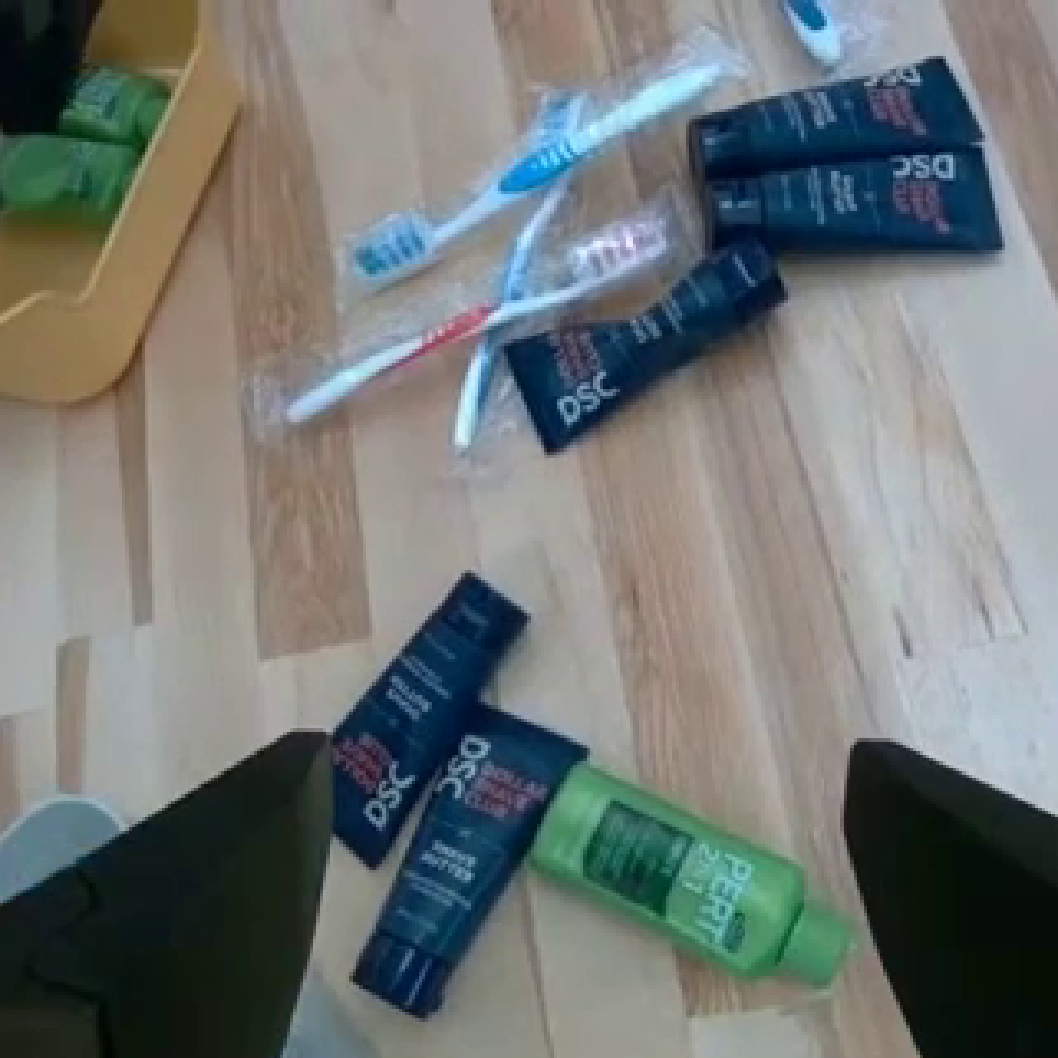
1. If this image were shown on a transparent display and viewed from its back, is the green bottle near (690, 878) to the left or right of the navy shave-butter tube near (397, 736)?
left
2. If the navy shave-butter tube were slid straight toward the green bottle near (690, 878), would it move right or left across the image?
right
3. Rotate this image 180 degrees: would the cap near (403, 973) then appear lower than the navy shave-butter tube?
no
